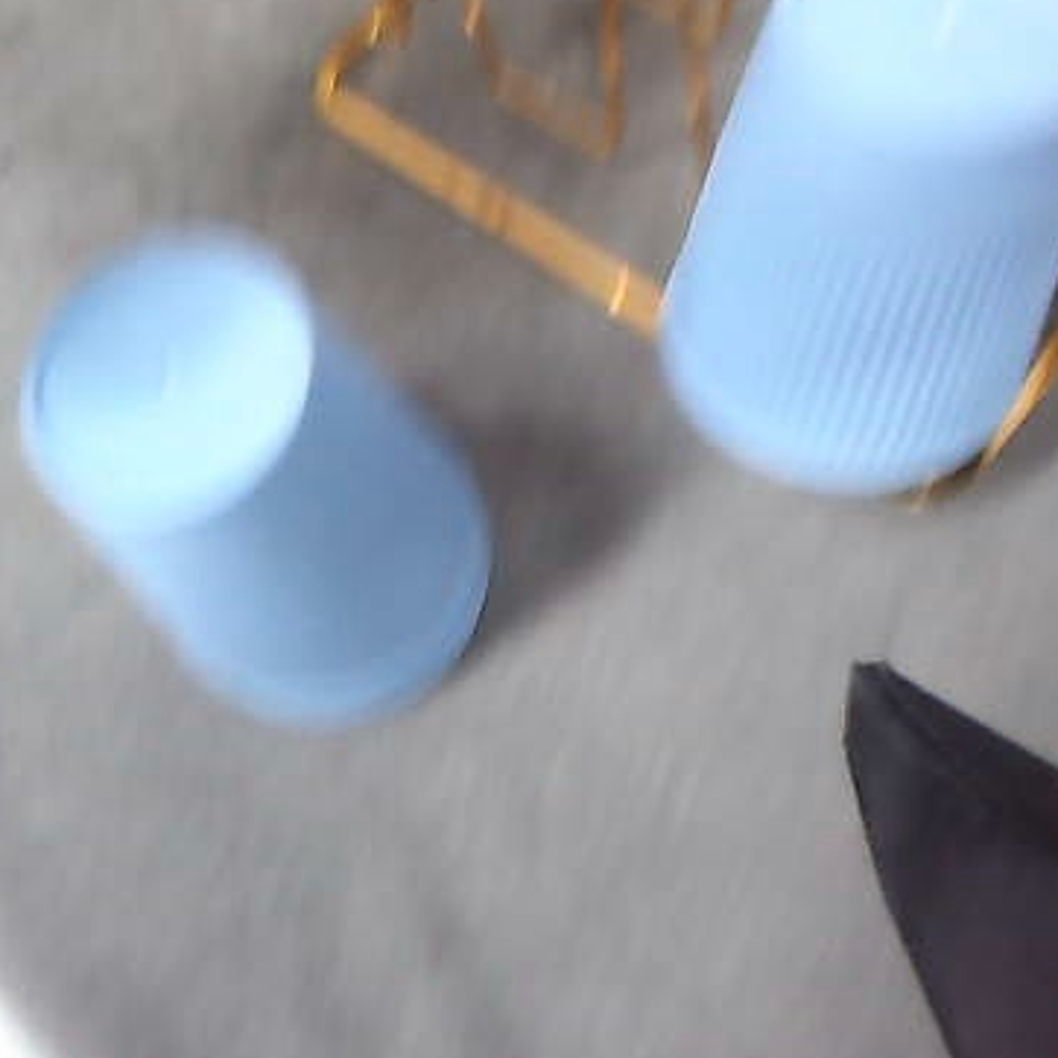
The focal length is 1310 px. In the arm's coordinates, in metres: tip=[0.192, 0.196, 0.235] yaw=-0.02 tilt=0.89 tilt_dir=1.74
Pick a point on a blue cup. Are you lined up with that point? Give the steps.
Blue cup: at (282, 510)
Where the gripper would land, going straight down: (615, 958)
Error right in the image ≈ -0.045 m
Error up in the image ≈ 0.062 m
Image right, in the arm's axes = (cos(yaw), sin(yaw)) = (cos(-0.02), sin(-0.02)) = (1.000, -0.020)
Image up, in the arm's axes = (-sin(yaw), cos(yaw)) = (0.020, 1.000)
Move = error right × image right + error up × image up = -0.045 × (1.000, -0.020) + 0.062 × (0.020, 1.000) = (-0.044, 0.063) m
New position = tip + move = (0.192, 0.196) + (-0.044, 0.063) = (0.148, 0.259) m
Length of the move = √((-0.044)² + 0.063²) = 0.077 m
Lined up (within 0.02 m)? 0.077 ≥ 0.02, so no
